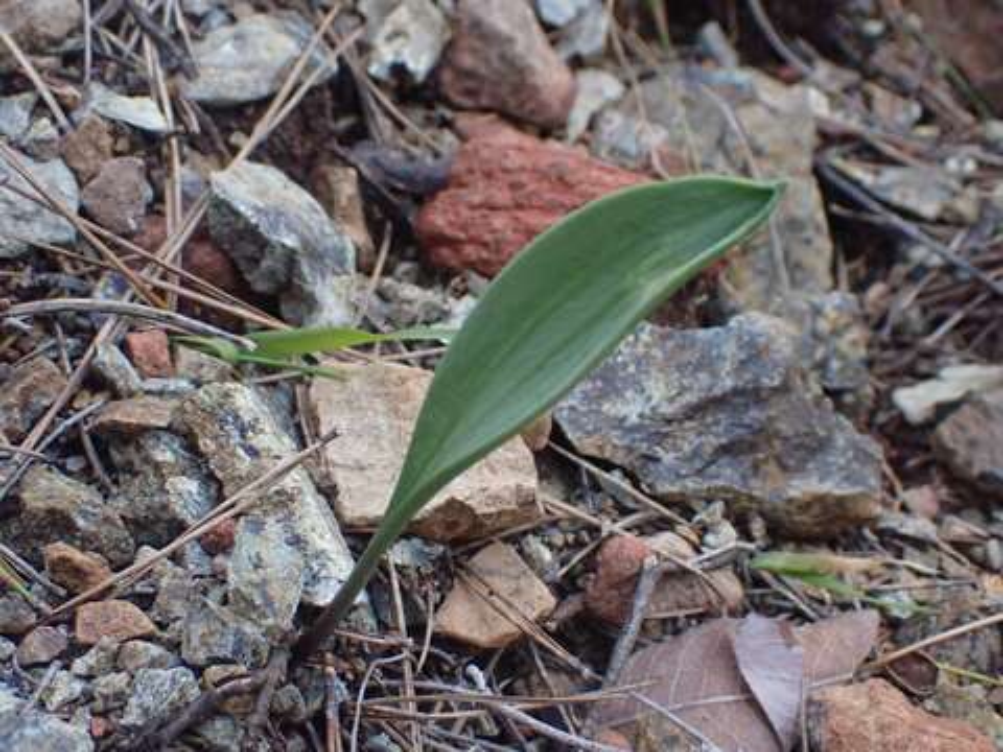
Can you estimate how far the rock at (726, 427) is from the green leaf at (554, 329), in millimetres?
127 mm
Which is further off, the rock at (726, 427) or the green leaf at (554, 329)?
the rock
